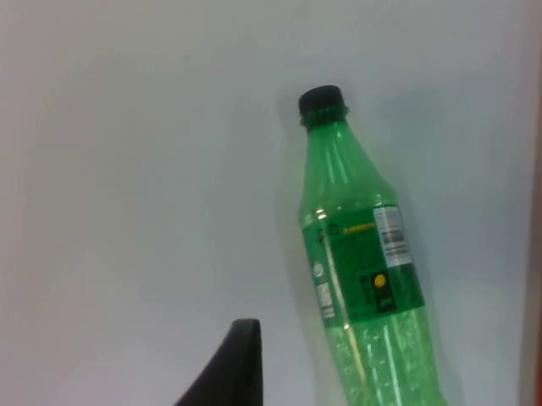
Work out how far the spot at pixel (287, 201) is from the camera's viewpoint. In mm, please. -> roughly 347 mm
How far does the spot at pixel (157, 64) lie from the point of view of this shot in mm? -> roughly 366 mm
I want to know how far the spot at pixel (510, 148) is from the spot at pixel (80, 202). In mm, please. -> roughly 290 mm
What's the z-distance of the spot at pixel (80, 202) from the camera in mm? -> roughly 347 mm
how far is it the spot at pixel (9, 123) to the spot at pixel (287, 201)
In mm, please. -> roughly 198 mm
